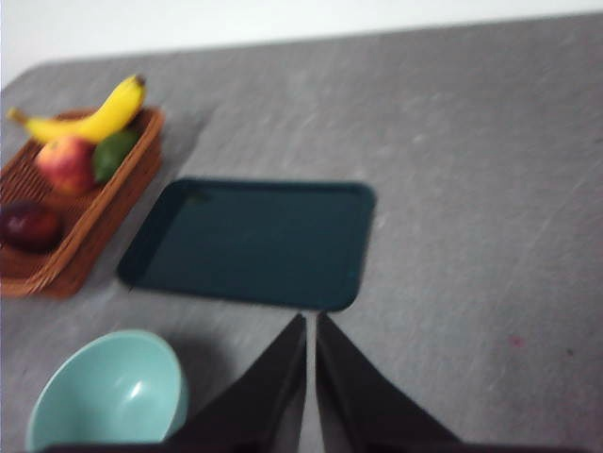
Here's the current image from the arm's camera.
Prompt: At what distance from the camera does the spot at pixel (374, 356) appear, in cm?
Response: Its depth is about 35.6 cm.

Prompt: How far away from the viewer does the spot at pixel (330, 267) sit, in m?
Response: Somewhere near 0.417 m.

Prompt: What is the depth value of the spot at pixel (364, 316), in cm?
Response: Approximately 38.0 cm.

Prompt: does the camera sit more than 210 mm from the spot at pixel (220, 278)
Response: yes

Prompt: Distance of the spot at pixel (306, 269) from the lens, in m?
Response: Depth: 0.421 m.

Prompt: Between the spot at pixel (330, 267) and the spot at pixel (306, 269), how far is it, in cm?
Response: Close to 2.4 cm.

